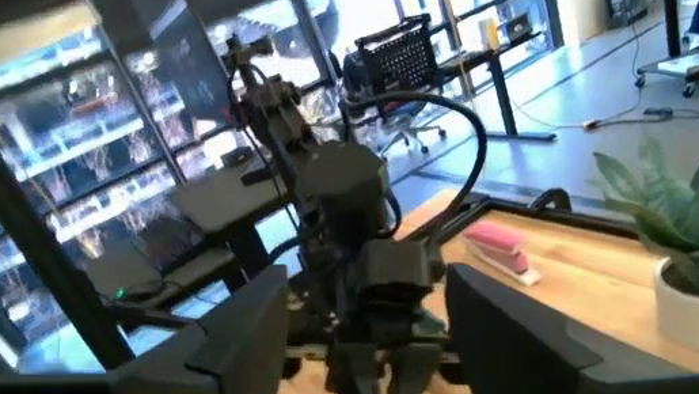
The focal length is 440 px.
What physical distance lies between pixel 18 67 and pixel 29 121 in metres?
0.398

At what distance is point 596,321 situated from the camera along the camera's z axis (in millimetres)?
579

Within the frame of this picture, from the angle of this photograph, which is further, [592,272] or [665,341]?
[592,272]

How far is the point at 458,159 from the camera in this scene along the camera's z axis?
3493 millimetres

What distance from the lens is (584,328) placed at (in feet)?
0.237

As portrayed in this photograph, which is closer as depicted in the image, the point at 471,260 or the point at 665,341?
the point at 665,341

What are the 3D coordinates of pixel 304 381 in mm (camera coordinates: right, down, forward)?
(-69, 283, 669)

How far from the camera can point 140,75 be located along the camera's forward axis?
3.492 meters

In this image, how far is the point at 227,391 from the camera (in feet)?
0.194

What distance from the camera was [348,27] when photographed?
4045mm

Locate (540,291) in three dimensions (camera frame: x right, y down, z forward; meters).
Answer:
(0.285, 0.141, 0.665)

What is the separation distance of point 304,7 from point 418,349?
4022 millimetres

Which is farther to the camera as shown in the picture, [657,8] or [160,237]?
[657,8]

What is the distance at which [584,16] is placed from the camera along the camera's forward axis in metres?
4.593

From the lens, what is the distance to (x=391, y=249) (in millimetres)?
317

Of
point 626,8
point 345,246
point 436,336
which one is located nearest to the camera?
point 436,336

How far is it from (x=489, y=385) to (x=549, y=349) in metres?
0.023

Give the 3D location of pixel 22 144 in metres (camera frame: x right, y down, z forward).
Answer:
(-2.521, -0.404, 3.276)

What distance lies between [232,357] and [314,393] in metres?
0.636

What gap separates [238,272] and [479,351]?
1055 mm

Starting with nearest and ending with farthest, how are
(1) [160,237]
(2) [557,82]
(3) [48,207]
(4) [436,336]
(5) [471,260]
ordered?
(4) [436,336], (5) [471,260], (1) [160,237], (3) [48,207], (2) [557,82]

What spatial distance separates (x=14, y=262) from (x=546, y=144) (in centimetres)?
403.7

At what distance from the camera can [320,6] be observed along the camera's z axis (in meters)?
3.936
